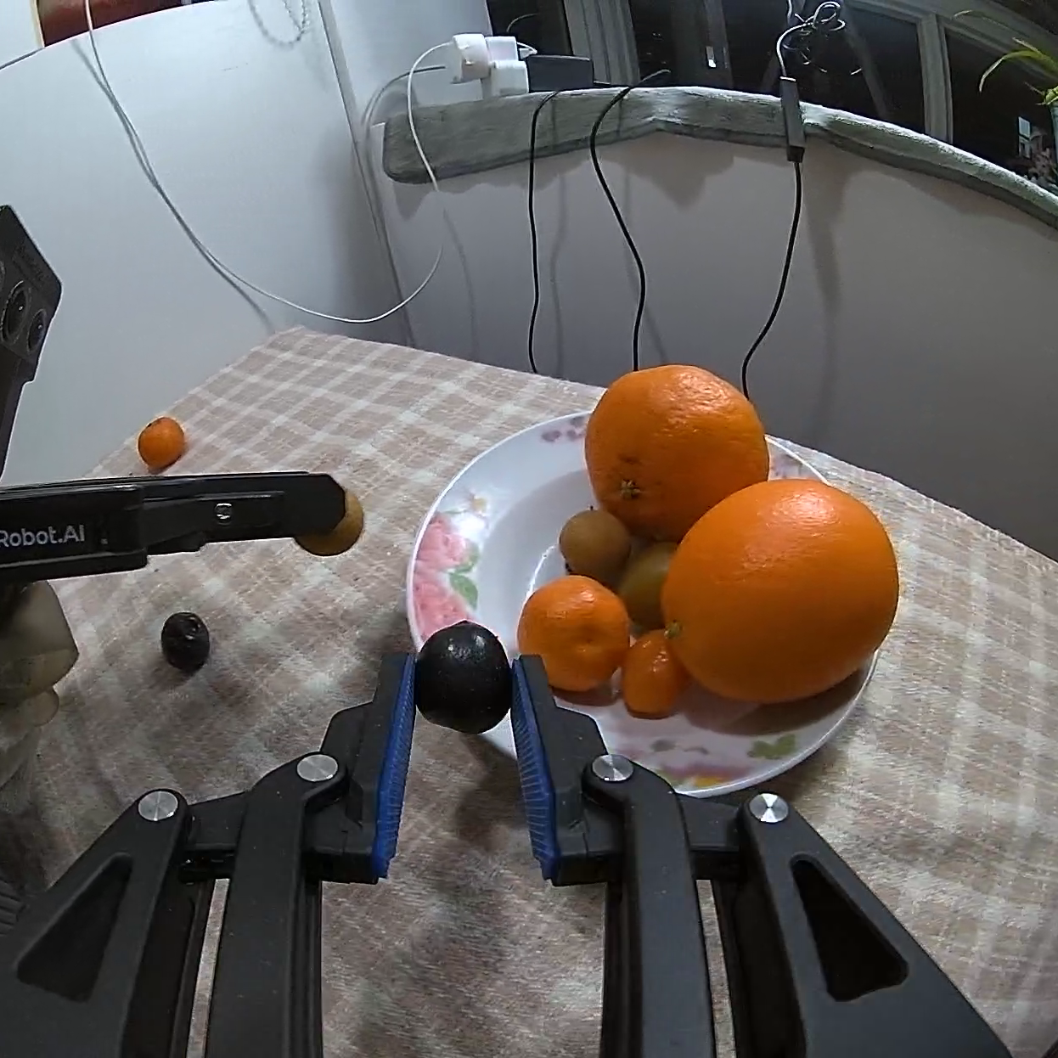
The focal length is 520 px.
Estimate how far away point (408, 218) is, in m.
0.515
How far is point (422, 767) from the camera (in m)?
0.168
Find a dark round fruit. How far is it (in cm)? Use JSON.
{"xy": [463, 689], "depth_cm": 11.6}
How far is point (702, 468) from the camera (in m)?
0.162
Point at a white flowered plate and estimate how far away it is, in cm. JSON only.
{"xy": [497, 519], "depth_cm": 21.9}
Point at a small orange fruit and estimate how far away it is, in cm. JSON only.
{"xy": [655, 672], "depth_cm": 15.2}
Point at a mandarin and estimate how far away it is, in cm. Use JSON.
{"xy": [161, 442], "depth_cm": 34.2}
